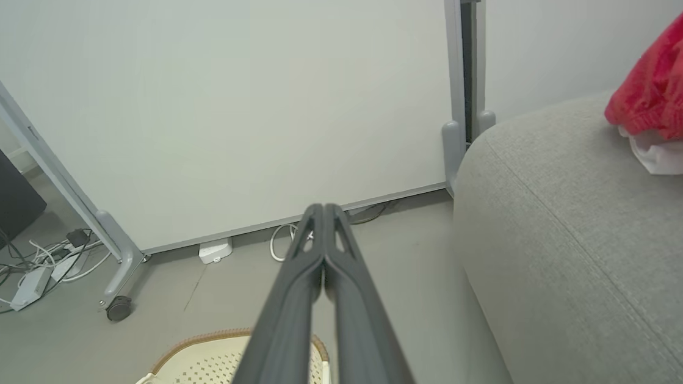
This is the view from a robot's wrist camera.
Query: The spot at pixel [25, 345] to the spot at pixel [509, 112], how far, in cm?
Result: About 143.5 cm.
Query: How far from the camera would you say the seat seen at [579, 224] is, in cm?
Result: About 25.1 cm.
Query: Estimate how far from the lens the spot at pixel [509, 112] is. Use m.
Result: About 0.702 m.
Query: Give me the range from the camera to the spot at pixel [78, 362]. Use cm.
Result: About 66.9 cm.
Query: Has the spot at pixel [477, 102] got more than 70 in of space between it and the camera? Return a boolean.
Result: False
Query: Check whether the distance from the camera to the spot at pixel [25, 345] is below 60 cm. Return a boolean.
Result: False
